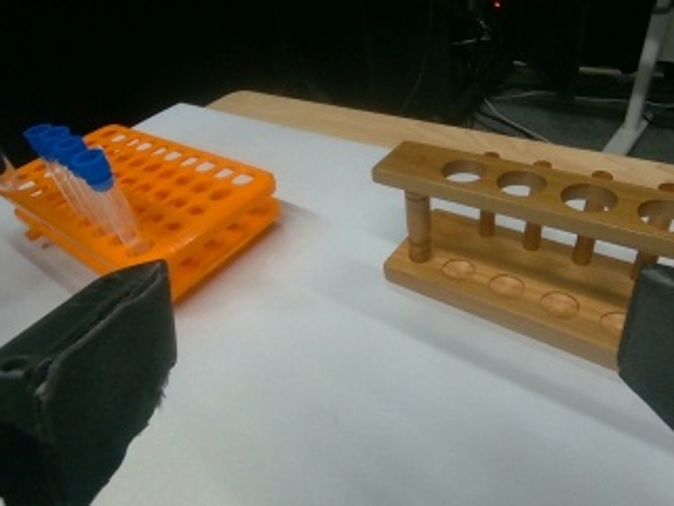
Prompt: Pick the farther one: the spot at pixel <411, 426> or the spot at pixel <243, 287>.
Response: The spot at pixel <243, 287> is the more distant one.

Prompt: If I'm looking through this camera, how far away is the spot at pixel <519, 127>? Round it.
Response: 1.7m.

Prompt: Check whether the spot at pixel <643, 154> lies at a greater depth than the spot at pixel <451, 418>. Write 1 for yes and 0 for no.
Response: 1

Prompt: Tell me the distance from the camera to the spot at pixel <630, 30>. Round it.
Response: About 1.7m from the camera.

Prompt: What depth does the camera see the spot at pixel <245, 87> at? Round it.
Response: Roughly 1.6m.

